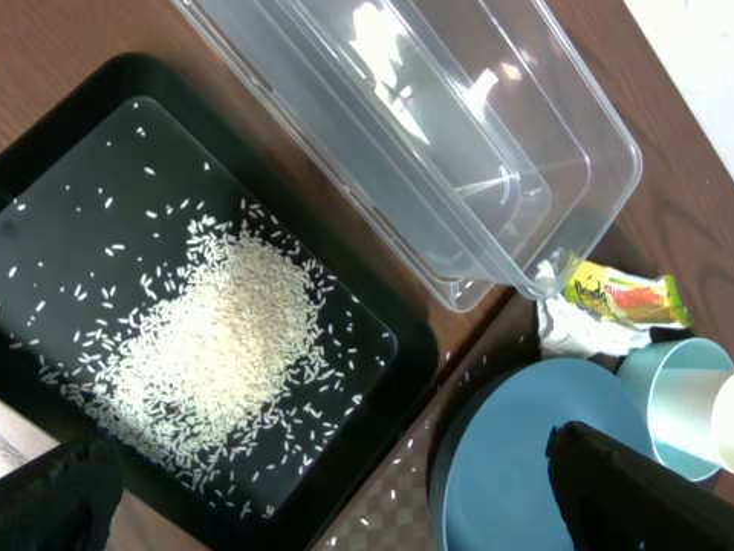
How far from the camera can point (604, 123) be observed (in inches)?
12.82

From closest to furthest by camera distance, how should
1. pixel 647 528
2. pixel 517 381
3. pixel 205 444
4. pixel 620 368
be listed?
1. pixel 647 528
2. pixel 205 444
3. pixel 517 381
4. pixel 620 368

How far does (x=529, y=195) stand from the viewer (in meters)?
0.412

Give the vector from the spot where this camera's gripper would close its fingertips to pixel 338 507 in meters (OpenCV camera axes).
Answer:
(-0.012, 0.123, 0.238)

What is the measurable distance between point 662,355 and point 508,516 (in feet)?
0.598

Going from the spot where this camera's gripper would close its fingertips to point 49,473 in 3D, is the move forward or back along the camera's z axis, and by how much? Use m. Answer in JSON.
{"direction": "back", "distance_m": 0.022}

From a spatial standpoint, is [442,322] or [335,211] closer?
[335,211]

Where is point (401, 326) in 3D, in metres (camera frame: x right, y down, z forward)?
(0.024, 0.037, 0.364)

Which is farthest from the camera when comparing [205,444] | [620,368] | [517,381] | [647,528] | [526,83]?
[620,368]

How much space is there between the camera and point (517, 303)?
1.343ft

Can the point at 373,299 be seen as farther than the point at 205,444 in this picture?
Yes

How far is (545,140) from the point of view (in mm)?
369

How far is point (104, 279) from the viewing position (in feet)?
0.924

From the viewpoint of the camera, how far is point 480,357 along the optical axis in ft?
1.303

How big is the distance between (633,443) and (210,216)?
37.1 cm

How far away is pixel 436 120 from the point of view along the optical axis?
382 millimetres

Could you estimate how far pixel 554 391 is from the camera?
0.408 metres

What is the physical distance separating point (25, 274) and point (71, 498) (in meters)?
0.237

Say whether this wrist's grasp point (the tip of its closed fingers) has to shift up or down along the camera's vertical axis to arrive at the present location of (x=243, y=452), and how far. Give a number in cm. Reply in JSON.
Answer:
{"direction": "down", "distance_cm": 8.1}

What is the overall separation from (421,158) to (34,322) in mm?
233

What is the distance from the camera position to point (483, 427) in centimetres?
39.4

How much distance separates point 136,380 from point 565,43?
0.327 m

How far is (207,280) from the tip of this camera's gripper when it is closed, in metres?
0.234

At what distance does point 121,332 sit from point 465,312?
247mm

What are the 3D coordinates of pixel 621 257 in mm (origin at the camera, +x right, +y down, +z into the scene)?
(233, -16, 472)

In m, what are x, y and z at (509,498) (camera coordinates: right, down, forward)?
(0.114, 0.179, 0.406)

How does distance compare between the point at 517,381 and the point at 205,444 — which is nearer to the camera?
the point at 205,444
